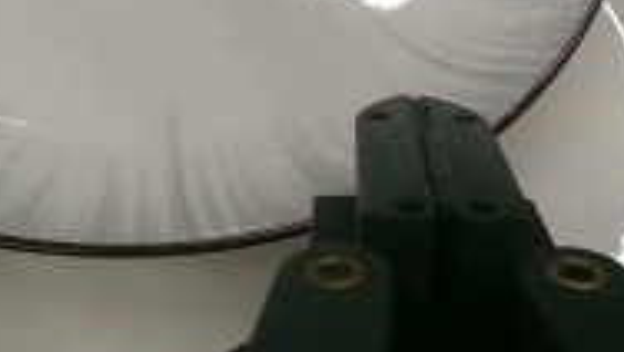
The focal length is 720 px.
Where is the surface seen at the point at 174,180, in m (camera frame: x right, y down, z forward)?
(-0.024, 0.001, 0.127)

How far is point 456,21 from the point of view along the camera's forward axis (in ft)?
0.500

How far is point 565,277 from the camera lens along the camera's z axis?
69 millimetres

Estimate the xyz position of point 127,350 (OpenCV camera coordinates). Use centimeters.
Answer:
(-2.7, 2.5, 10.8)

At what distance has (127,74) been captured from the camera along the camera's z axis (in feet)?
0.472

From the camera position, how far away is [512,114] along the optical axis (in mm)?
133

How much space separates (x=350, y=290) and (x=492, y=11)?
0.100 m

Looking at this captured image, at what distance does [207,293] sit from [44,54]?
0.198 feet

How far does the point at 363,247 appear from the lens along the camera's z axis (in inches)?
3.02

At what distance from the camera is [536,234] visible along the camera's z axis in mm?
75

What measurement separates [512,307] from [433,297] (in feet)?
0.034

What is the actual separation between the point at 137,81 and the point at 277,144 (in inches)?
1.26

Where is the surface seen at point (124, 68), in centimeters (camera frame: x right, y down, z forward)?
(-3.7, -2.2, 14.5)

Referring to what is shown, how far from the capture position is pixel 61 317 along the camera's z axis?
0.356 ft

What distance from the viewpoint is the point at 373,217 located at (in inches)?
2.99

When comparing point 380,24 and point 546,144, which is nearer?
point 546,144

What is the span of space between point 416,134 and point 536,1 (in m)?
0.067

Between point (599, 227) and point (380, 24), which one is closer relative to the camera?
point (599, 227)

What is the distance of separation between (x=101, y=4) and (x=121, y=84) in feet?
0.073

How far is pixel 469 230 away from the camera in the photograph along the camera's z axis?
7.3 centimetres
